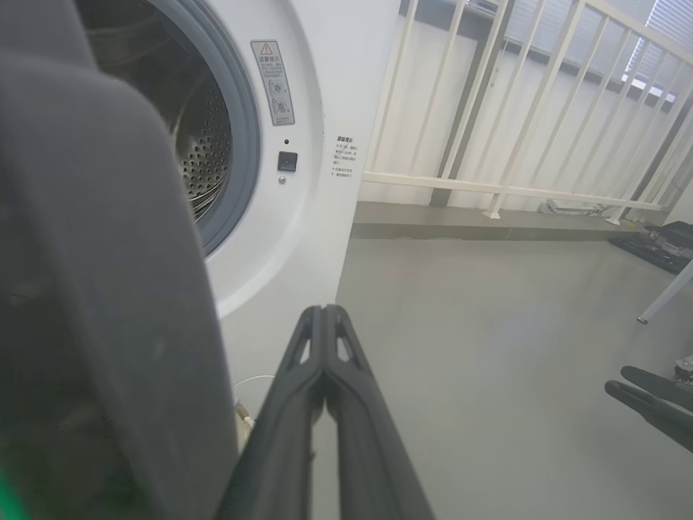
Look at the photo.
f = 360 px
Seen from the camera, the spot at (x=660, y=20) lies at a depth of 1.39 metres.
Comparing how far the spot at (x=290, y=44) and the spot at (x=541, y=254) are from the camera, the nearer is the spot at (x=290, y=44).
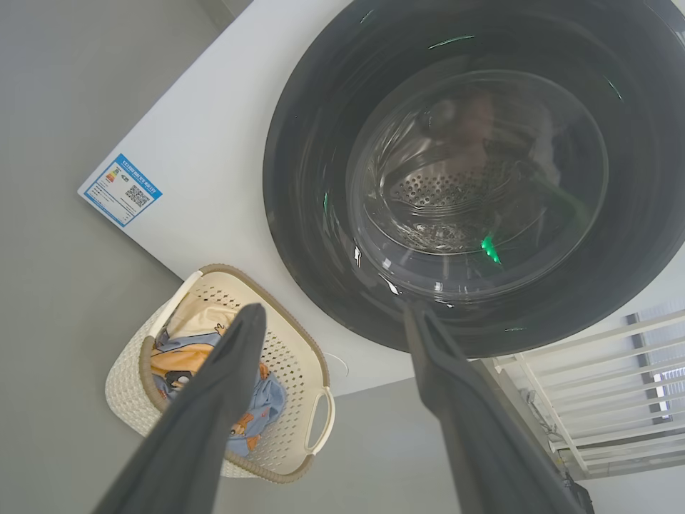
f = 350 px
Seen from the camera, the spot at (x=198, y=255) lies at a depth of 0.51 metres.
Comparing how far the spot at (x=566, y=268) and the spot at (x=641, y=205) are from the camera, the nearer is the spot at (x=641, y=205).
